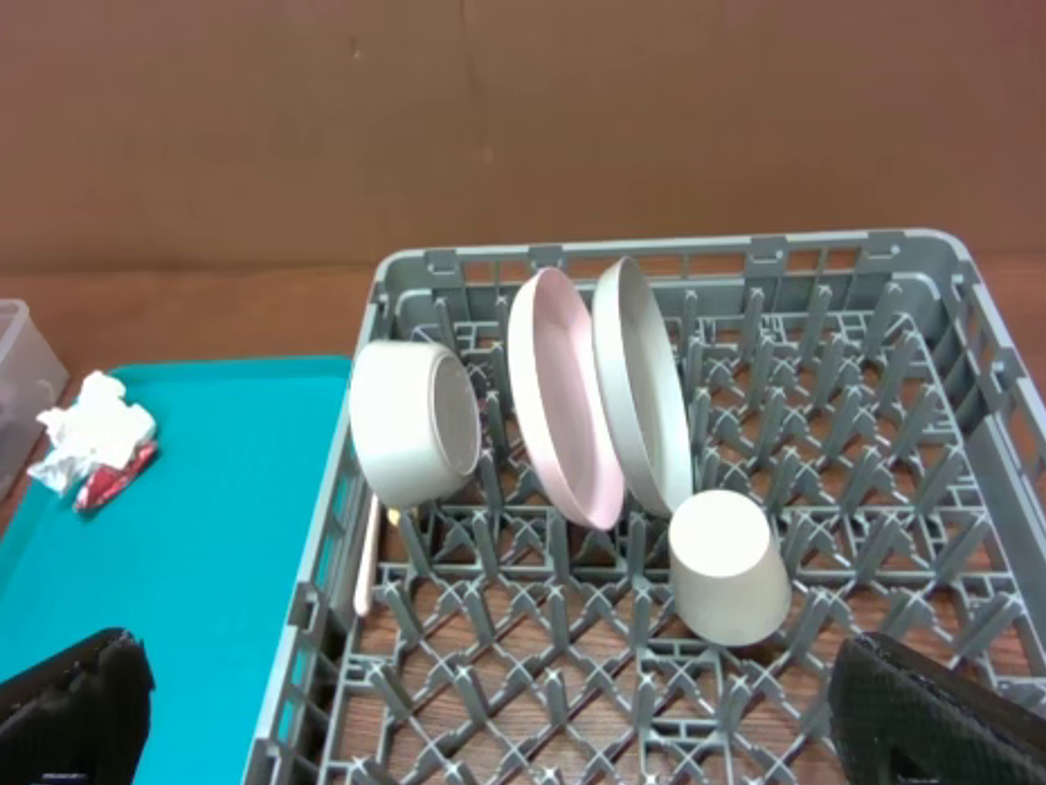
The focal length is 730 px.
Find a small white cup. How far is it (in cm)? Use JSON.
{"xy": [412, 394], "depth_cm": 45.1}
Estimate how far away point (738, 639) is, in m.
0.451
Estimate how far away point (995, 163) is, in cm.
63.6
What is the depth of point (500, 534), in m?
0.564
